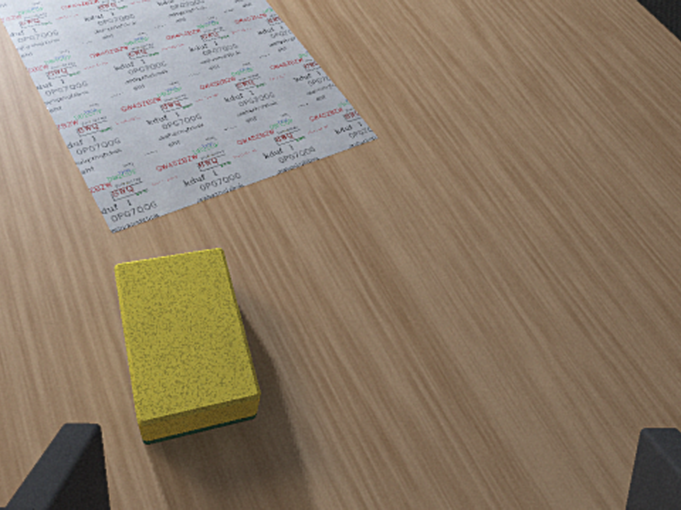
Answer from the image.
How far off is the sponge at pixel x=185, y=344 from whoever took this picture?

321 mm.

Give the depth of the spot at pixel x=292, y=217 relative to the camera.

422 mm.

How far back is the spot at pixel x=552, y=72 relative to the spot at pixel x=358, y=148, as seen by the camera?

95 mm.

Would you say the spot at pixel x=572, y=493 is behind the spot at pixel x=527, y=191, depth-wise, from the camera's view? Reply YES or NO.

NO.

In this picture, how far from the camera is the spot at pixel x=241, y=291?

384 mm.

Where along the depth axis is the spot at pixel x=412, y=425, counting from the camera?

356 mm.

